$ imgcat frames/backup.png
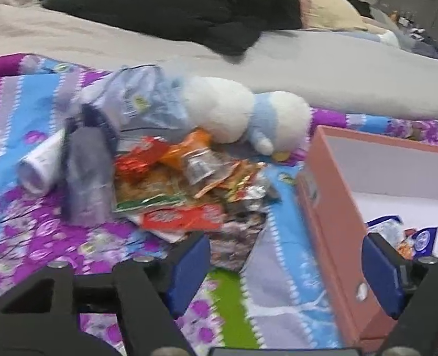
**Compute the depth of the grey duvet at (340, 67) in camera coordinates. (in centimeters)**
94.5 centimetres.

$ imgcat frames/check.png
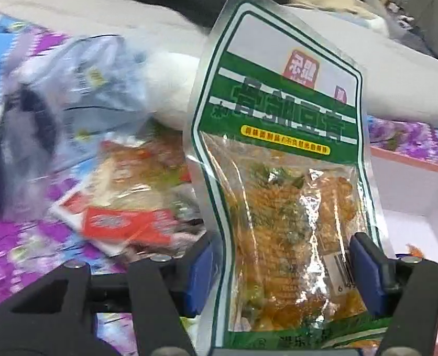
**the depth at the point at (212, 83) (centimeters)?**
14.5 centimetres.

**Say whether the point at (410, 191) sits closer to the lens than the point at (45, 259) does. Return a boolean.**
False

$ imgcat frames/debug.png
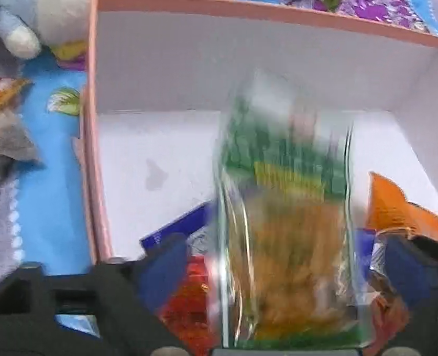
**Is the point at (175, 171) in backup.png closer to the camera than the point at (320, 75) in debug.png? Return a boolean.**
False

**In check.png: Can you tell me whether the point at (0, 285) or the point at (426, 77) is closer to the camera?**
The point at (0, 285).

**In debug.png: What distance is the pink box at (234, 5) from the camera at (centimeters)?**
24.7 centimetres.

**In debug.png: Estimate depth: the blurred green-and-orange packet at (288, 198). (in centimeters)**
15.0 centimetres.

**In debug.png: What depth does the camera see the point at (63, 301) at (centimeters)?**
8.9 centimetres.

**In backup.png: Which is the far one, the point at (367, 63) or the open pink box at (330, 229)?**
The point at (367, 63).

